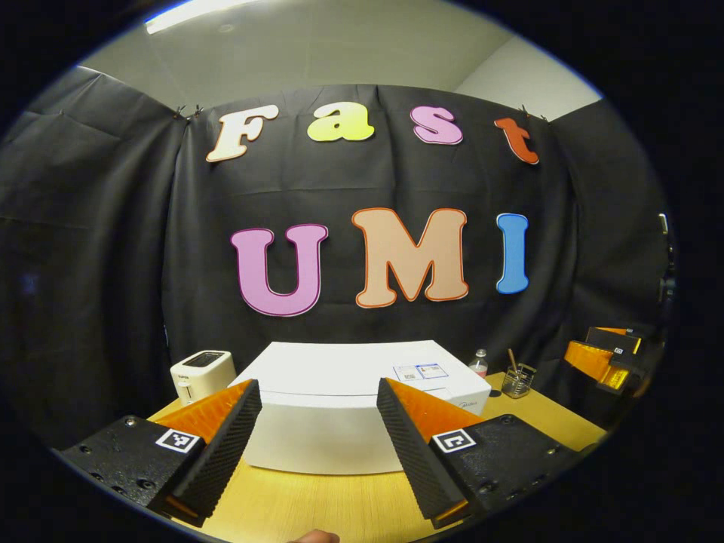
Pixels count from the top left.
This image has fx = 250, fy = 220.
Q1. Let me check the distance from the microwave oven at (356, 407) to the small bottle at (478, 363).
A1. 18.4 inches

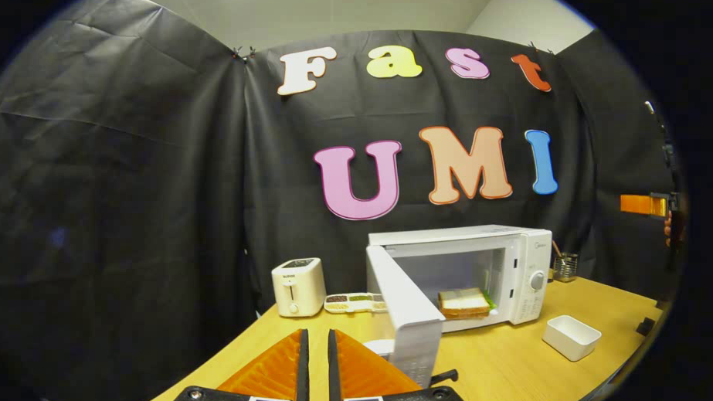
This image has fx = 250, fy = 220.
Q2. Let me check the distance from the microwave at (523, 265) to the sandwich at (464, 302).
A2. 6.5 inches

